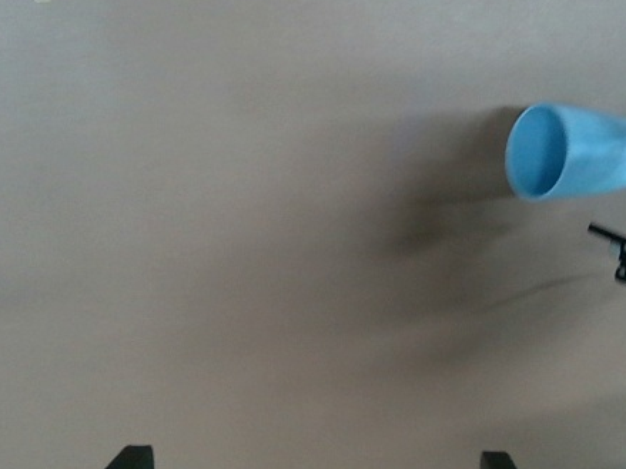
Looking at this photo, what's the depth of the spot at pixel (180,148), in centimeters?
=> ~43.5 cm
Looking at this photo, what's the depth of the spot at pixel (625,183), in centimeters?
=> ~45.0 cm
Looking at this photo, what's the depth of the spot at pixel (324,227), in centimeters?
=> ~47.5 cm
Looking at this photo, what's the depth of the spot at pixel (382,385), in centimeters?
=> ~53.3 cm
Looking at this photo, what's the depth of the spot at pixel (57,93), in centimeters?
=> ~40.8 cm
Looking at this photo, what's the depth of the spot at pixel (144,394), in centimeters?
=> ~48.5 cm
